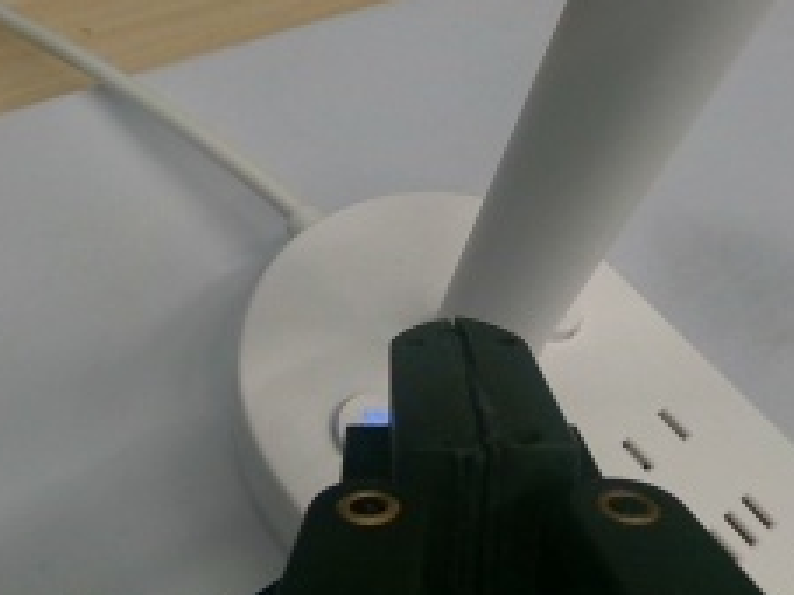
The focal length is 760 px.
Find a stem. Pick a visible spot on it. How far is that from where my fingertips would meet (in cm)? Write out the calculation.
Where the fingertips would meet: at (446, 386), depth: about 11.4 cm
Stem: at (620, 110), depth: about 9.5 cm
Ahead = object depth - fingertip depth = 9.5 - 11.4 = -1.9 cm
Right of the fingertips: about 2.0 cm
Down from the fingertips: about -3.6 cm
Distance = sqrt(ahead^2 + right^2 + down^2) = sqrt((-1.9)^2 + 2.0^2 + (-3.6)^2) = 4.5 cm
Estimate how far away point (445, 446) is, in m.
0.077
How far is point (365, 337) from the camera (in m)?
0.163
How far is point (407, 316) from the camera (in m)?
0.168
